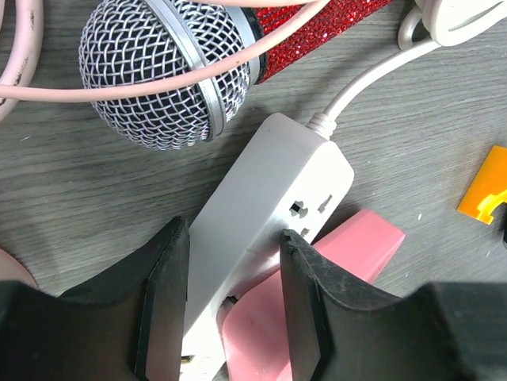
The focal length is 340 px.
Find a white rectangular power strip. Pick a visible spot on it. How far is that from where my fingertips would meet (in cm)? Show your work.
Where the fingertips would meet: at (237, 233), depth ≈ 14.9 cm
White rectangular power strip: at (283, 188), depth ≈ 13.5 cm
Forward = object depth - fingertip depth = 13.5 - 14.9 = -1.4 cm
Right of the fingertips ≈ 1.8 cm
Down from the fingertips ≈ -1.9 cm
Straight-line distance = sqrt(forward^2 + right^2 + down^2) = sqrt((-1.4)^2 + 1.8^2 + (-1.9)^2) = 3.0 cm
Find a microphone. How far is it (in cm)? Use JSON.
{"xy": [150, 39], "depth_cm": 8.7}
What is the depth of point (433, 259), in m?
0.324
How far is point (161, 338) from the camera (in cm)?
7.9
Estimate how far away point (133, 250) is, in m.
0.157
